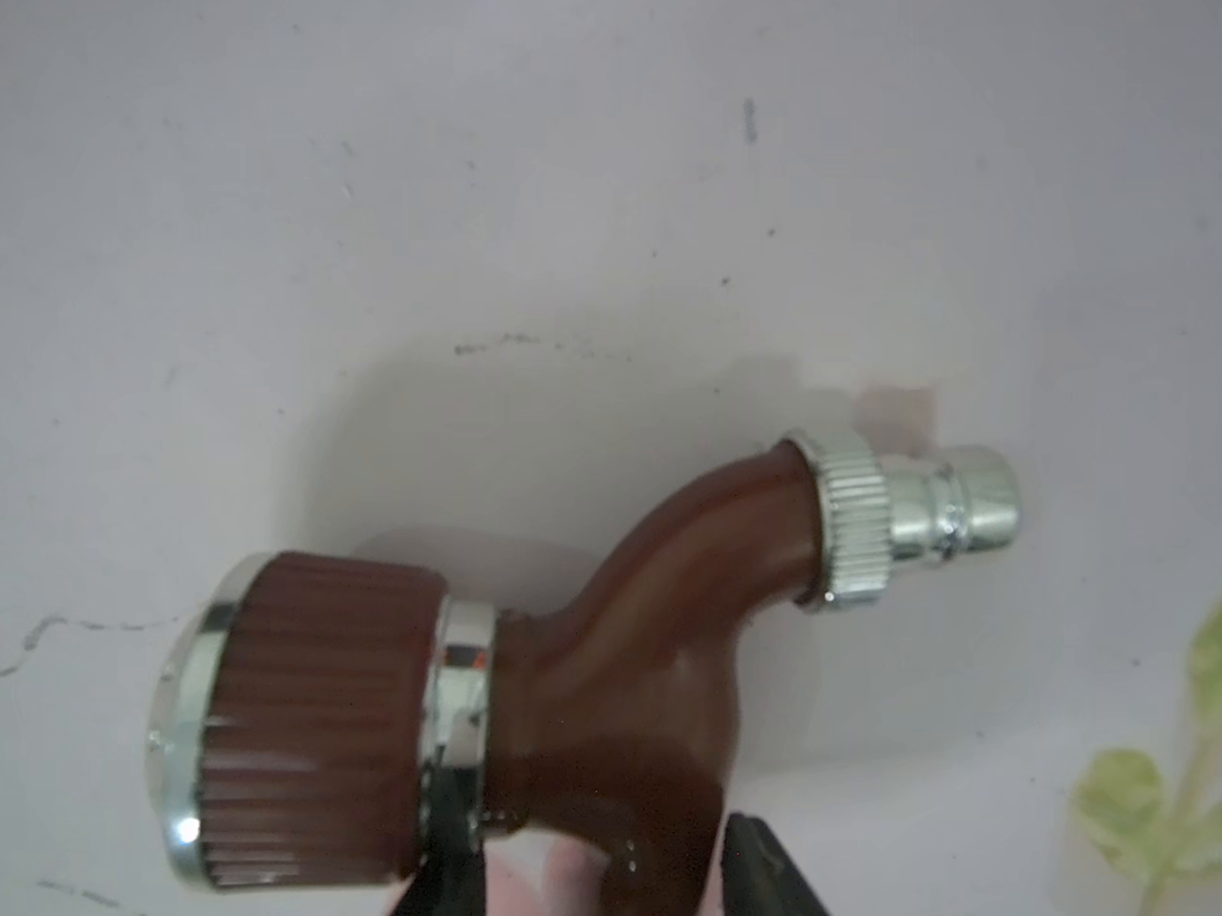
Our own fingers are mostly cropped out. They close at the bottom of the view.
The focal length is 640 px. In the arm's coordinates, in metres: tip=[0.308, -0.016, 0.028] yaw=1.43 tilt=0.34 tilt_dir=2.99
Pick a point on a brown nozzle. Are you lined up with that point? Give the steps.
Brown nozzle: pixel (582, 669)
Going straight down, the gripper lands at: (602, 859)
Offset right in the image ≈ -0.004 m
Offset up in the image ≈ 0.032 m
Image right, in the arm's axes = (cos(yaw), sin(yaw)) = (cos(1.43), sin(1.43)) = (0.140, 0.990)
Image up, in the arm's axes = (-sin(yaw), cos(yaw)) = (-0.990, 0.140)
Move = offset right × image right + offset up × image up = -0.004 × (0.140, 0.990) + 0.032 × (-0.990, 0.140) = (-0.032, 0.001) m
New position = tip + move = (0.308, -0.016) + (-0.032, 0.001) = (0.276, -0.015) m
Distance to move = √((-0.032)² + 0.001²) = 0.032 m
Lined up (within 0.02 m)? 0.032 ≥ 0.02, so no
